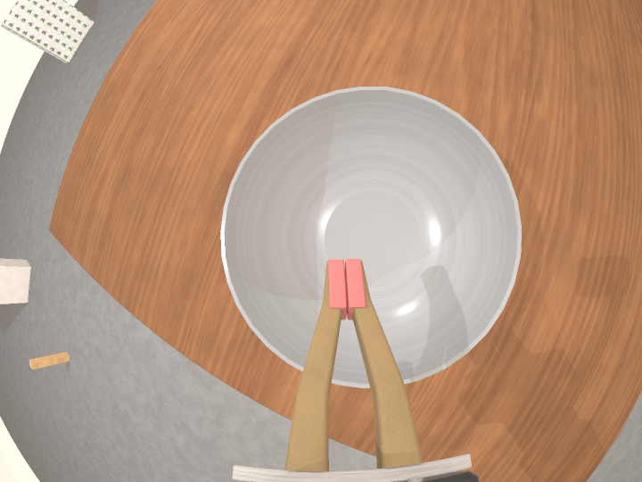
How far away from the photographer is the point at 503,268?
6.16 inches

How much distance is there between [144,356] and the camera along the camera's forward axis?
1037mm

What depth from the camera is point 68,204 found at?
340 millimetres

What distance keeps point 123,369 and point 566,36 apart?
1749 millimetres

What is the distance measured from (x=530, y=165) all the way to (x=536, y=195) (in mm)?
28

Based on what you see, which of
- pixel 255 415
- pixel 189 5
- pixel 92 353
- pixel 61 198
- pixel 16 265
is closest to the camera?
pixel 189 5

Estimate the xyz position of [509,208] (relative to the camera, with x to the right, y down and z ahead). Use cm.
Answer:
(11.7, -2.0, 15.3)

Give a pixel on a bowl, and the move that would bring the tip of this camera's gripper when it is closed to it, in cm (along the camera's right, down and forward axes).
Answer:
(379, 211), offset (3.5, -3.8, 7.7)

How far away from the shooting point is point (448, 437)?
0.204 meters

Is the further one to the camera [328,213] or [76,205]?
[76,205]

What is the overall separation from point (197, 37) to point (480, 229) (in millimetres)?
409

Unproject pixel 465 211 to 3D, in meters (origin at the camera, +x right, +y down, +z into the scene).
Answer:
(0.106, -0.021, 0.195)

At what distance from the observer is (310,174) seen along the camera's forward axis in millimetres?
228

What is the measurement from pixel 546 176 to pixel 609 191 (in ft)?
0.283

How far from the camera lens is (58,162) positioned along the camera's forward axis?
1343mm

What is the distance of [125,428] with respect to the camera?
1.061m

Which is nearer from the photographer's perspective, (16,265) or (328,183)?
(328,183)

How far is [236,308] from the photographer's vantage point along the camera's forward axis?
0.257 meters
